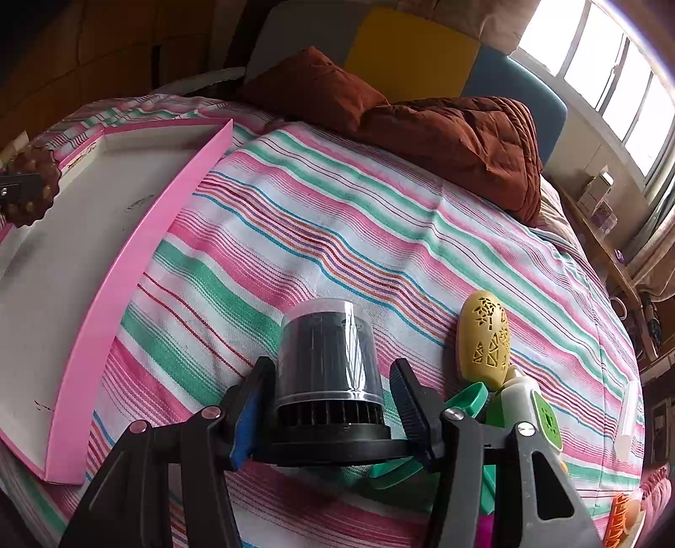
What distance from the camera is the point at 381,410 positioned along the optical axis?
0.09m

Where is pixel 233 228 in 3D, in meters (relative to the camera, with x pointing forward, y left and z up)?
(0.160, 0.065, 0.044)

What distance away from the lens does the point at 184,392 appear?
3.91 inches

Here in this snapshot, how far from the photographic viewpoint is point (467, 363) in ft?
0.44

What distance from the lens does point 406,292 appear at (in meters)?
0.17

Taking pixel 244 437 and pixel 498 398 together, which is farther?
pixel 498 398

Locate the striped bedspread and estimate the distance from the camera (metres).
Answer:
(337, 210), 0.197 metres

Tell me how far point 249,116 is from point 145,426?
36.5 centimetres

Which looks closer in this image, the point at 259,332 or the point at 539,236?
the point at 259,332

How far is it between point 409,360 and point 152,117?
458 millimetres

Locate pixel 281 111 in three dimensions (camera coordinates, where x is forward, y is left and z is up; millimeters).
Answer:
(288, 69, 252)

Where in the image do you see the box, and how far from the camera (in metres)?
(126, 261), 0.102 metres

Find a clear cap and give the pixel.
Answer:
(327, 354)

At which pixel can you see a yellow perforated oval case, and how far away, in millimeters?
(484,337), 138 millimeters

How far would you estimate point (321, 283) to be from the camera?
154 mm

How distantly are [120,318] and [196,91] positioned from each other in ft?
2.69

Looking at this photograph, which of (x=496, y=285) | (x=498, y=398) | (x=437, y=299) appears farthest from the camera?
(x=496, y=285)

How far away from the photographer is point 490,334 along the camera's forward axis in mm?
138

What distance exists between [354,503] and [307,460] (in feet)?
0.19

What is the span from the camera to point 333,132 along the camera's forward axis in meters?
0.29

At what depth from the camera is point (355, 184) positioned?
0.23m
